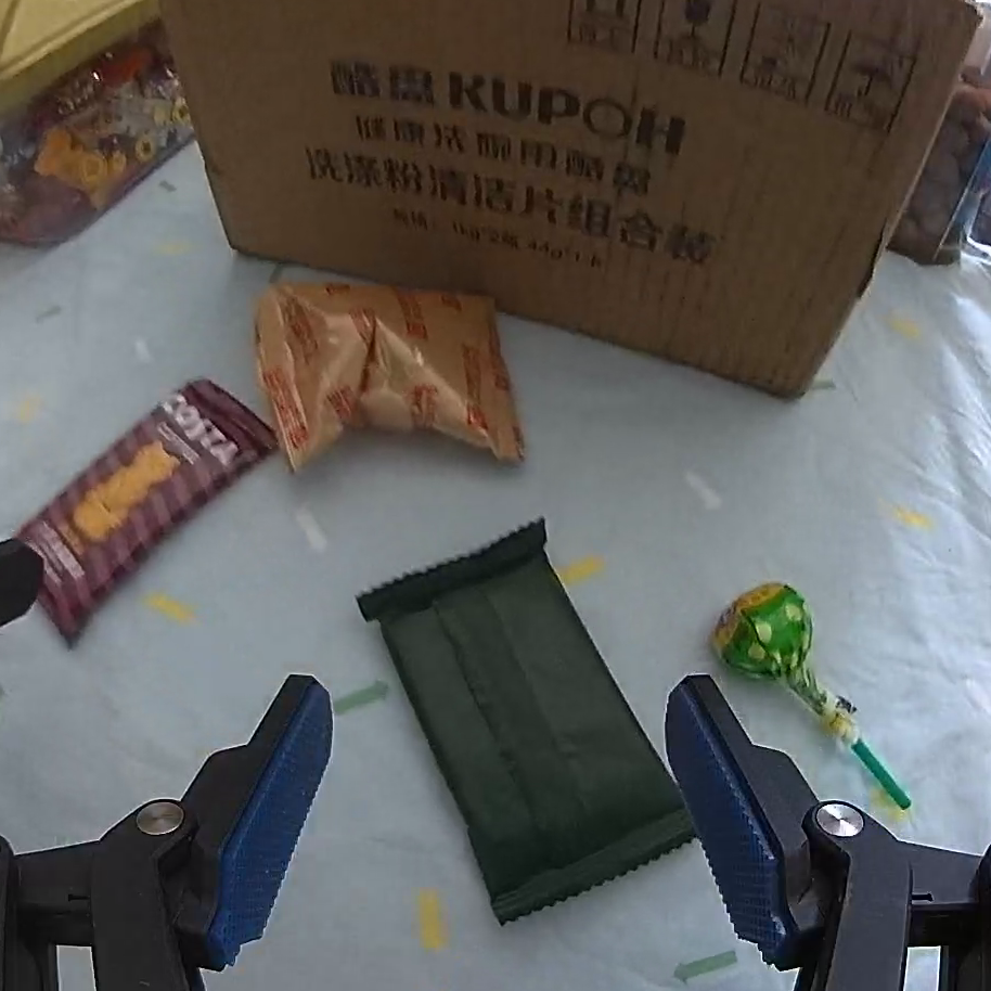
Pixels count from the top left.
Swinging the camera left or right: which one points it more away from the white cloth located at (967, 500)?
Left
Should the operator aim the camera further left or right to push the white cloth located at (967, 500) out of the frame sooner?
Left
